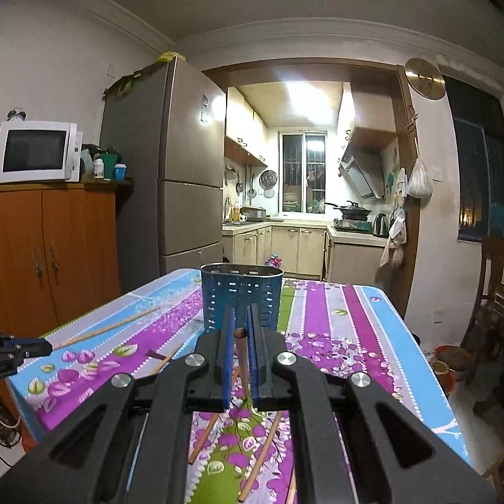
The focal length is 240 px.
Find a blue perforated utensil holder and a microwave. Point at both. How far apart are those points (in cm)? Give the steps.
Blue perforated utensil holder: pixel (238, 286), depth: about 41.4 cm
Microwave: pixel (50, 158), depth: about 63.3 cm
Gap across the image: about 83.9 cm
Depth gap = 63.3 - 41.4 = 21.9 cm
Distance = sqrt(gap across the image^2 + depth gap^2) = sqrt(83.9^2 + 21.9^2) = 86.7 cm
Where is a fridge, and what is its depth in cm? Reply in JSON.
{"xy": [165, 128], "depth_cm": 96.4}
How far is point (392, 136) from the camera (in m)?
1.464
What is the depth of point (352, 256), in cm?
166.3
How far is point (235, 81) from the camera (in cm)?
159.8
